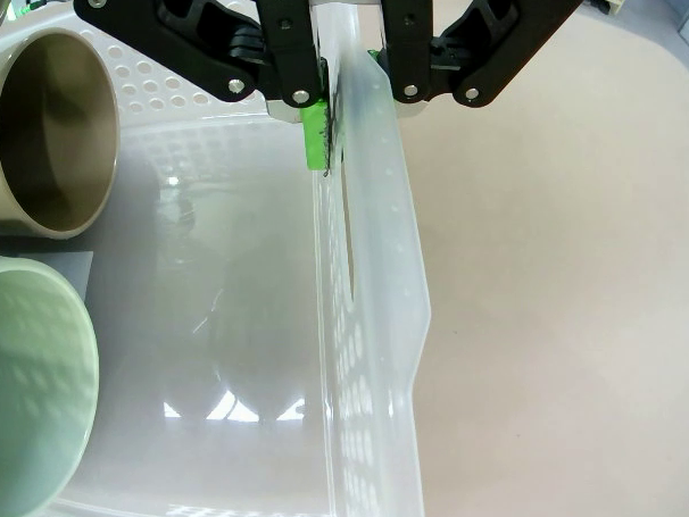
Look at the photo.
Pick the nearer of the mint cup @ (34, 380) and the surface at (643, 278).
mint cup @ (34, 380)

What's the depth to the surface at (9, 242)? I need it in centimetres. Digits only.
18.2

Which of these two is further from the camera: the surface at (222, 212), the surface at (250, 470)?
surface at (222, 212)

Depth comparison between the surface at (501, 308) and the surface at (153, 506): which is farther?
surface at (501, 308)

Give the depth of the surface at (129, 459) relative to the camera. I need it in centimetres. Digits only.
14.4

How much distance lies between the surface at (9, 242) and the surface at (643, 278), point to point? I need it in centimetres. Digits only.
36.9

